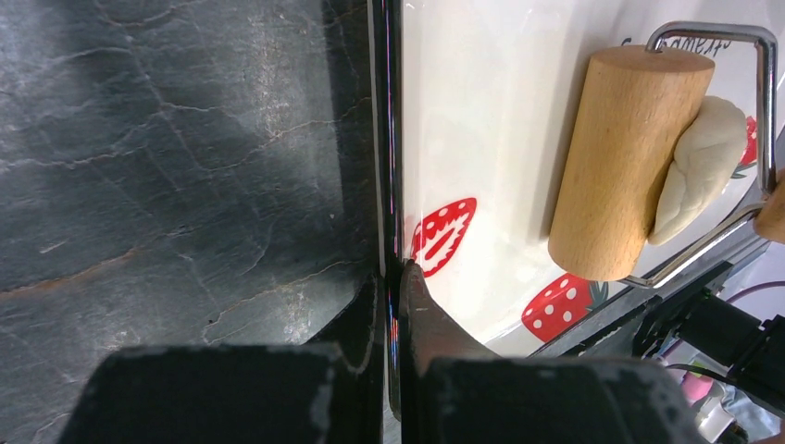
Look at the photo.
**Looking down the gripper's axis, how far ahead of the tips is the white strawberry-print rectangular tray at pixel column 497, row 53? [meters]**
0.044

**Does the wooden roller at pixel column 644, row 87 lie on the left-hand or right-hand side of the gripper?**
right

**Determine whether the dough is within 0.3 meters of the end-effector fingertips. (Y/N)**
Y.

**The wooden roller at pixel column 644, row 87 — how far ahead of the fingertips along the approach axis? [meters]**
0.043

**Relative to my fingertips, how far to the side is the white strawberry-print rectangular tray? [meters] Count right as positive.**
0.034

